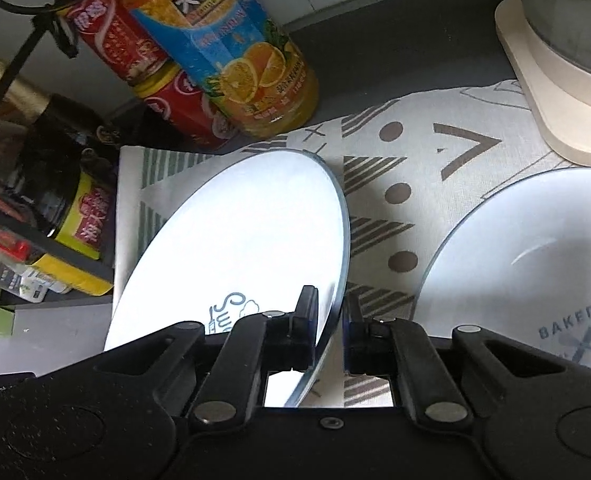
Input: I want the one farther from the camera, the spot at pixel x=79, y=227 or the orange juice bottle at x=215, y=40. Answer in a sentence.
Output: Of the two, the spot at pixel x=79, y=227 and the orange juice bottle at x=215, y=40, the farther is the spot at pixel x=79, y=227.
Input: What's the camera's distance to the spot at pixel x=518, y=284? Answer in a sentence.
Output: The depth of the spot at pixel x=518, y=284 is 7.1 in.
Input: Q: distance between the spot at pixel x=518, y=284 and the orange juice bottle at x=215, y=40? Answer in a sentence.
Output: The distance from the spot at pixel x=518, y=284 to the orange juice bottle at x=215, y=40 is 9.1 in.
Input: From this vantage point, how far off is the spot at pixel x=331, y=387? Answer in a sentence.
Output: The camera sees the spot at pixel x=331, y=387 at a depth of 8.5 in.
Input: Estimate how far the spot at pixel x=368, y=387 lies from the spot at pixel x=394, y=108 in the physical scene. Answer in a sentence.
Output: The Euclidean distance from the spot at pixel x=394, y=108 to the spot at pixel x=368, y=387 measures 7.2 in.
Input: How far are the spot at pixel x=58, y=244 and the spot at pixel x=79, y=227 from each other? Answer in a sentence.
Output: In the real scene, the spot at pixel x=58, y=244 and the spot at pixel x=79, y=227 are separated by 1.3 in, point to point.
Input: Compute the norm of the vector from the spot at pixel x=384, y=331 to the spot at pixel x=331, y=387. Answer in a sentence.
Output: Measured point to point, the spot at pixel x=384, y=331 and the spot at pixel x=331, y=387 are 5.2 in apart.
